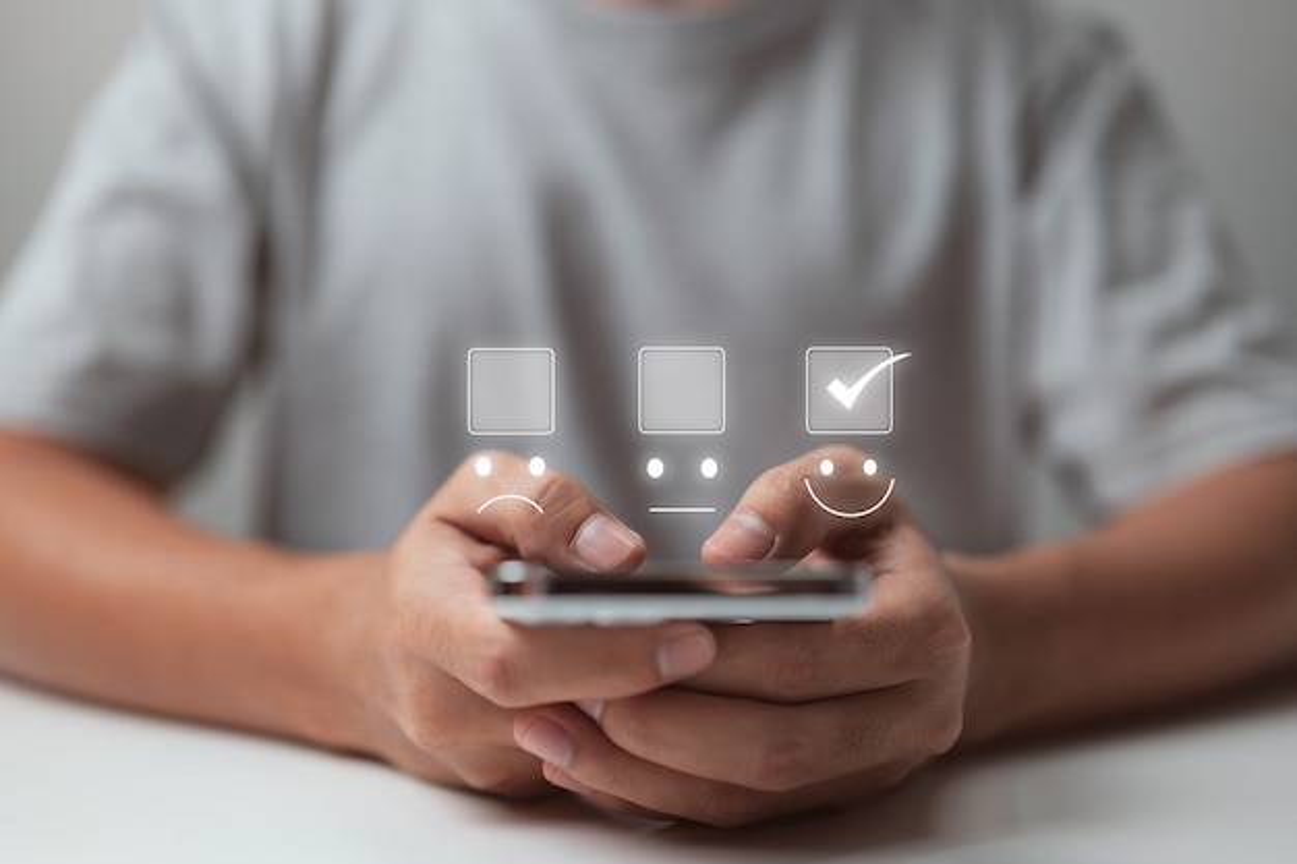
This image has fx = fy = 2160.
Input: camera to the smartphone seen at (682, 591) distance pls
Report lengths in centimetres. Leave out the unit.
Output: 43.6
